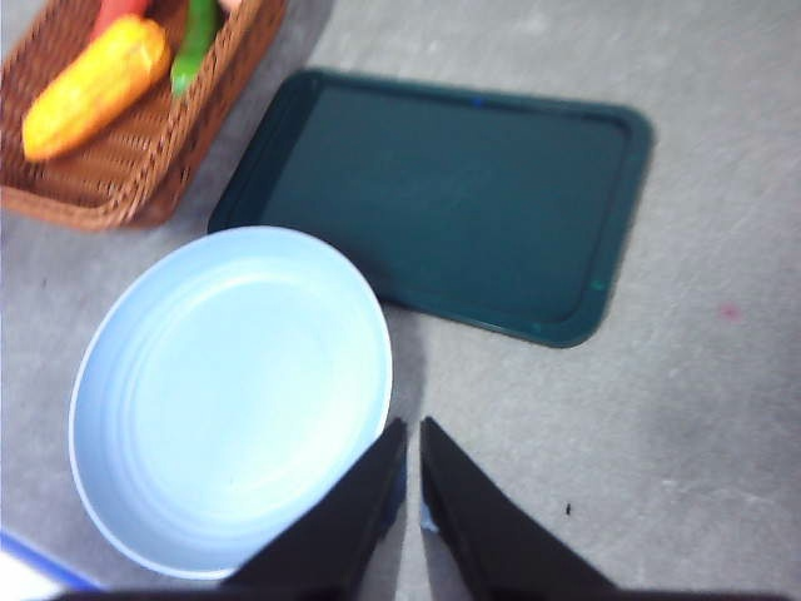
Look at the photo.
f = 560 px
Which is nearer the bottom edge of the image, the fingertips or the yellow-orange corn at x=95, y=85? the fingertips
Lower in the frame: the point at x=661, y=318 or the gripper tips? the gripper tips
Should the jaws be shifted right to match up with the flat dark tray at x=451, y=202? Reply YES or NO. YES
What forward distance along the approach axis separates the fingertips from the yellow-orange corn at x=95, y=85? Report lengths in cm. 33.9 cm
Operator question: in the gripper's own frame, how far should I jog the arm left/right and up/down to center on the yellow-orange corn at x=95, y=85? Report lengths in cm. left: 23.0 cm; up: 6.7 cm
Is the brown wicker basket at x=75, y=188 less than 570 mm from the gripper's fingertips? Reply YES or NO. YES
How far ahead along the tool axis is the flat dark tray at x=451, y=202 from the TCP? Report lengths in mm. 253 mm
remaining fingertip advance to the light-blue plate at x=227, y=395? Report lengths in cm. 19.7 cm
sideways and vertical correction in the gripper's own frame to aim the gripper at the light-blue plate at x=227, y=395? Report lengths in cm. left: 11.3 cm; down: 10.8 cm
